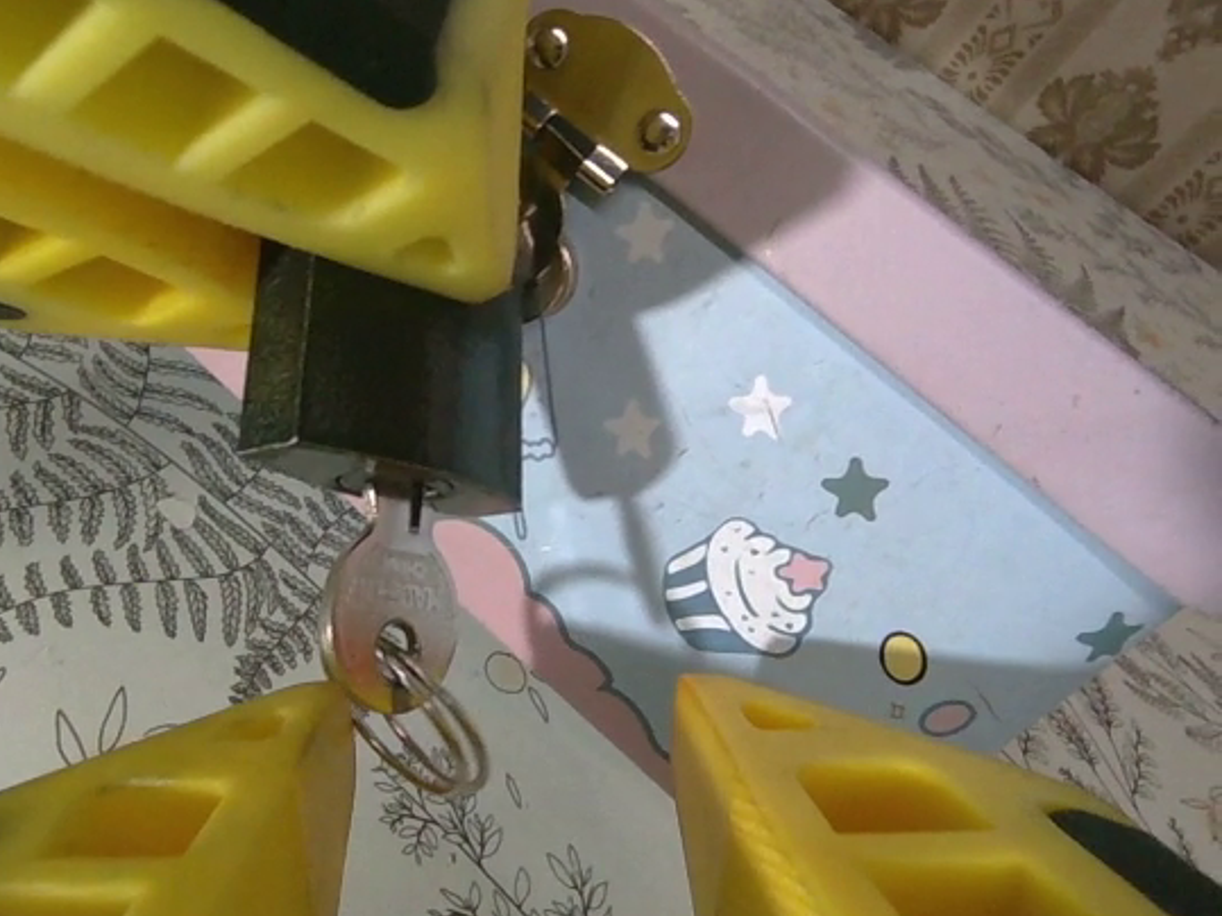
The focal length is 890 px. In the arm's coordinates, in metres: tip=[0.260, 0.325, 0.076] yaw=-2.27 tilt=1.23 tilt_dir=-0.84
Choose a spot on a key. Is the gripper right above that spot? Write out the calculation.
Key: at (388, 592)
Spot straight below the gripper: (366, 884)
Error right in the picture ≈ -0.017 m, ignoring height (the point only appears right of the landing spot because of the viewpoint)
Error up in the picture ≈ 0.005 m
Picture right, in the arm's axes = (cos(yaw), sin(yaw)) = (cos(-2.27), sin(-2.27)) = (-0.644, -0.765)
Picture up, in the arm's axes = (-sin(yaw), cos(yaw)) = (0.765, -0.644)
Move = error right × picture right + error up × picture up = -0.017 × (-0.644, -0.765) + 0.005 × (0.765, -0.644) = (0.015, 0.010) m
New position = tip + move = (0.260, 0.325) + (0.015, 0.010) = (0.275, 0.335) m
Distance to move = √(0.015² + 0.010²) = 0.018 m
Lined up (within 0.02 m)? 0.018 < 0.02, so yes
